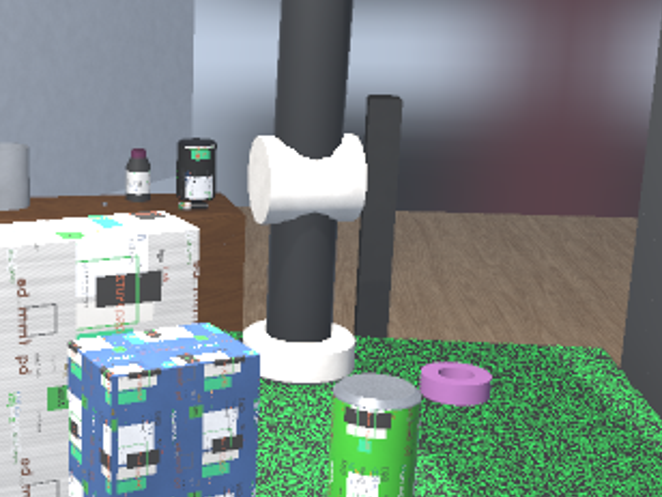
The can at column 370, row 487 closer than 30 cm to the lens? Format: JSON
Answer:
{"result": false}
The point at column 435, row 345 closer than 270 cm to the lens? Format: JSON
Answer:
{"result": true}
The point at column 218, row 226 closer than 400 cm to the lens? Format: JSON
Answer:
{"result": true}
The point at column 340, row 371 closer than 160 cm to the lens? Format: JSON
Answer:
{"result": true}
The point at column 179, row 435 closer than 50 cm to the lens? Format: JSON
Answer:
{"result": false}
The point at column 157, row 409 closer than 200 cm to the lens? Format: JSON
Answer:
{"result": true}
What distance separates the can at column 370, row 487 from the point at column 218, row 226 (centimetres)? Format: JSON
Answer:
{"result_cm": 136.6}
